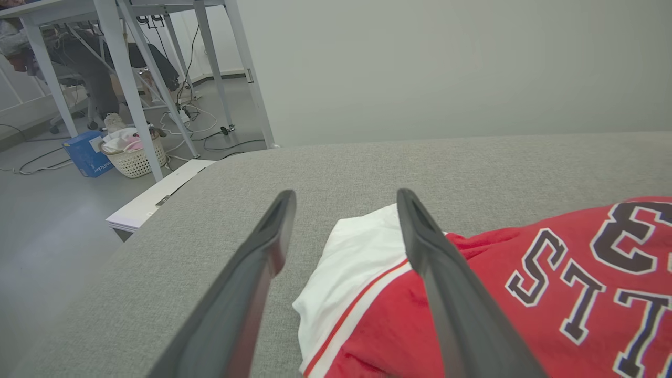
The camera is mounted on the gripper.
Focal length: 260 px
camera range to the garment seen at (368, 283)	19 centimeters.
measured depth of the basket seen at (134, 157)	116 centimeters.
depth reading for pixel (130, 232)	68 centimeters.
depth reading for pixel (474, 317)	6 centimeters.
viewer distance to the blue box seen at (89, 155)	124 centimeters.
